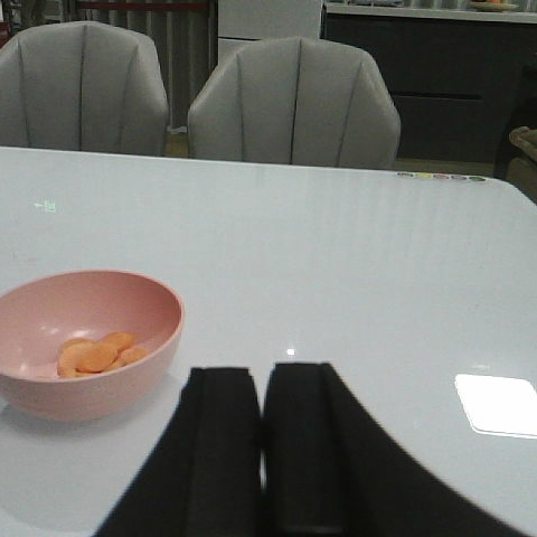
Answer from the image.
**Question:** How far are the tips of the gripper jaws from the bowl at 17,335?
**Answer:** 11.7 in

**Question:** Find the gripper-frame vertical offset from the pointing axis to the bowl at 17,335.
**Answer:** 4.3 in down

